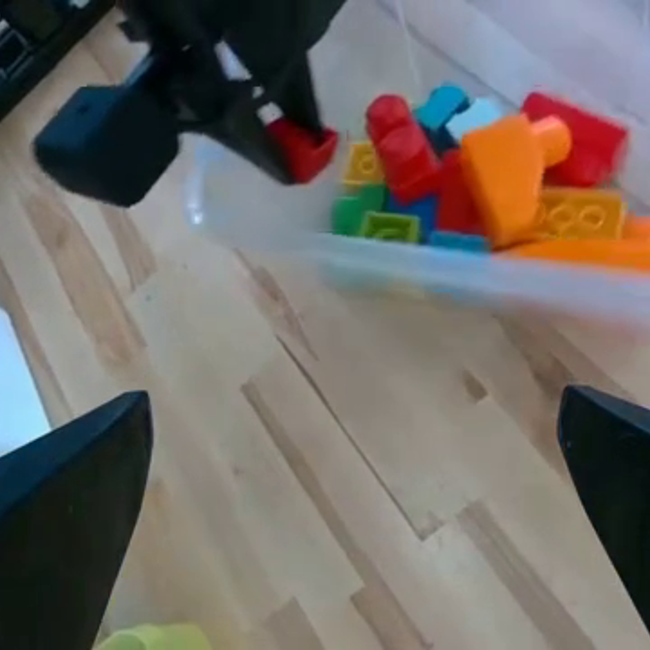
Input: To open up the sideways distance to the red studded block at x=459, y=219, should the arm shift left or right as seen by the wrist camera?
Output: left
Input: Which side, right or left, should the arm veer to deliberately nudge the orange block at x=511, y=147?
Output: right
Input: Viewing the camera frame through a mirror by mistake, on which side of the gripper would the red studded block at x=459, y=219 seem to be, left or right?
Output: left
